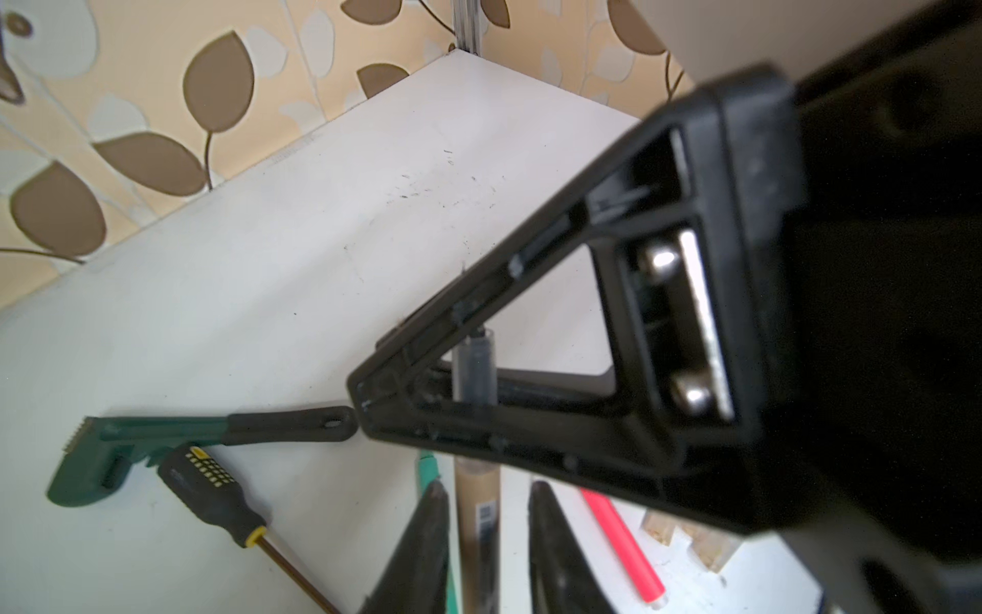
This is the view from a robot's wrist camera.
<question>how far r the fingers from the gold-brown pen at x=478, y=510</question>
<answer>~1.3 centimetres</answer>
